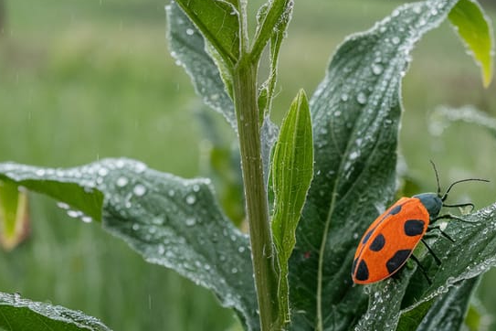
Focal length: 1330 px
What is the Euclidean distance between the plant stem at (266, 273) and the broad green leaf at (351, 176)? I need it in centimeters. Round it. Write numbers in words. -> Two centimetres
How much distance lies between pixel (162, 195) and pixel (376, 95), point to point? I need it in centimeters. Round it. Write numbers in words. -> Three centimetres
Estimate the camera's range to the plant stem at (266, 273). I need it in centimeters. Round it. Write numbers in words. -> Fourteen centimetres
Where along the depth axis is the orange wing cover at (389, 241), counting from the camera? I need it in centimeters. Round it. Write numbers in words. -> Fourteen centimetres
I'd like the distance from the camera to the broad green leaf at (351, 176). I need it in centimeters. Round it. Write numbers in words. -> Sixteen centimetres
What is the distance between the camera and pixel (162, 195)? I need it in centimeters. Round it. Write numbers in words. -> Sixteen centimetres
